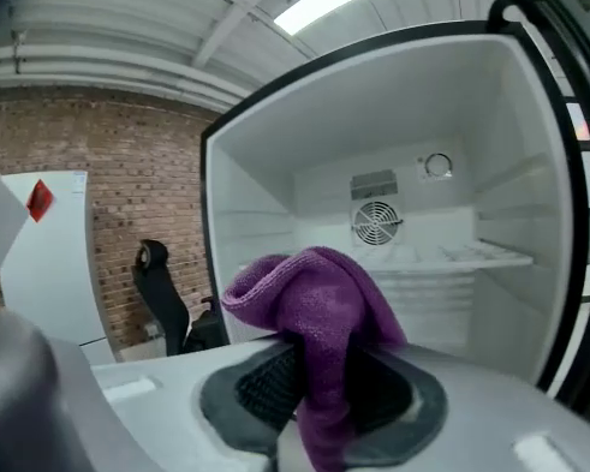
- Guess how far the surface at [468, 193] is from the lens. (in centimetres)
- Around 17.6 cm.
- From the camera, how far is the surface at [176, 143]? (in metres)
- The camera is 1.440 m from the surface at [176, 143].
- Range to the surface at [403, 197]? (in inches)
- Close to 9.3 in.
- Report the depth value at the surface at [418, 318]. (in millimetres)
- Estimated at 256 mm.
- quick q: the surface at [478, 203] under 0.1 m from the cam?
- no
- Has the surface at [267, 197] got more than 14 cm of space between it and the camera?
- yes
